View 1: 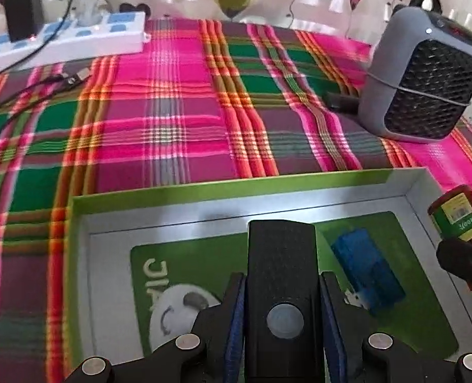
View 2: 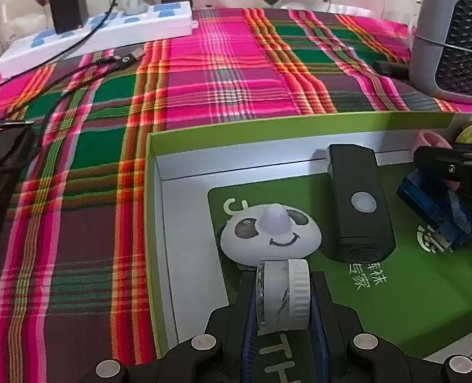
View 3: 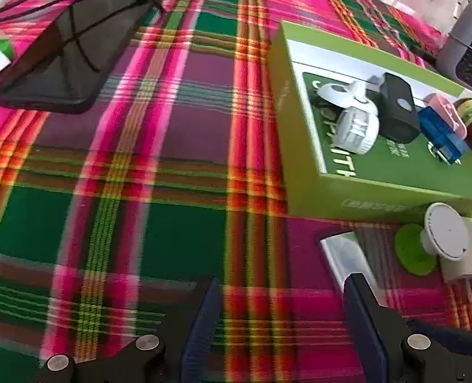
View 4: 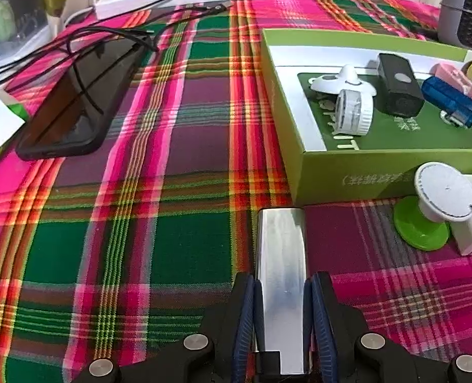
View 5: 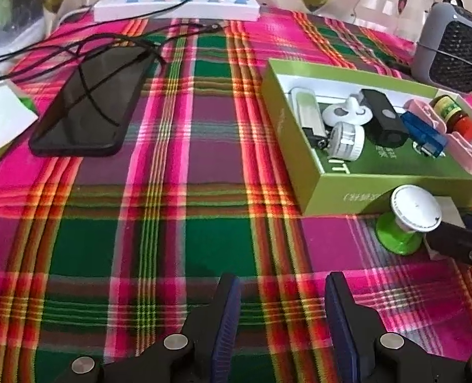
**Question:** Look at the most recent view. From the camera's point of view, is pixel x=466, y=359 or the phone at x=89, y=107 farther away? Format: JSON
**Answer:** {"value": "phone at x=89, y=107"}

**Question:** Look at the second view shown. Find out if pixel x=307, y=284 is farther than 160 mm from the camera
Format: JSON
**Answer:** {"value": false}

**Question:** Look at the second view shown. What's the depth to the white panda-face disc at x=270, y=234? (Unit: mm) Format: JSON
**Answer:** {"value_mm": 127}

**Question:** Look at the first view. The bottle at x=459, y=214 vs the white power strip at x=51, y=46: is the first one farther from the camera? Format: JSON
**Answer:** {"value": false}

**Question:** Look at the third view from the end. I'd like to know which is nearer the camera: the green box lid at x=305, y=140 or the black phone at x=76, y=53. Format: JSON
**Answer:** {"value": "green box lid"}

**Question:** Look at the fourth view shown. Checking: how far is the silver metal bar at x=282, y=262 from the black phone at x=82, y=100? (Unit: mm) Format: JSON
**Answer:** {"value_mm": 194}

